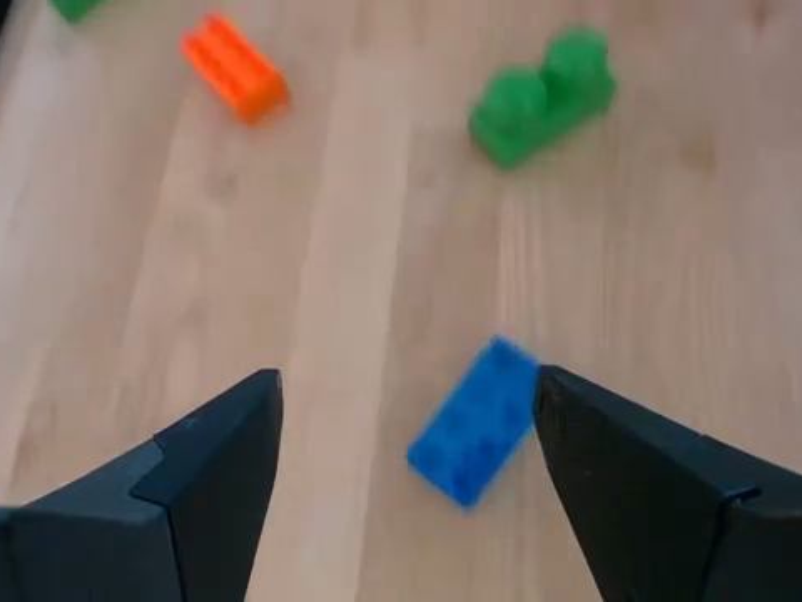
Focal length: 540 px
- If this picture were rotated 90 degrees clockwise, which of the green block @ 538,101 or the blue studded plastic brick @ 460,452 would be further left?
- the blue studded plastic brick
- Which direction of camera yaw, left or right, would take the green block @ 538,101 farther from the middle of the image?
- left
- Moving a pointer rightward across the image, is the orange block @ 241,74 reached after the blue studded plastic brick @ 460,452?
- no
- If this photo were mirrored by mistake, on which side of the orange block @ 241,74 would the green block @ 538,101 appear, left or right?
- left
